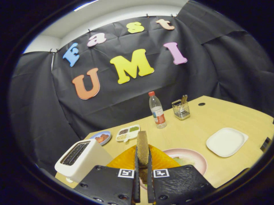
d(the blue plate near 109,138, the pink plate near 191,159): 491 millimetres
estimated 3D distance, the wooden table near 218,116 to the divided white dish near 127,132: 532 millimetres
the white toaster near 82,159 camera depth: 145 millimetres
more distant of the wooden table near 218,116 / the pink plate near 191,159: the wooden table
point 141,101 depth value: 835 millimetres
foreground pick, the blue plate near 109,138 vs point 136,41: the blue plate near 109,138
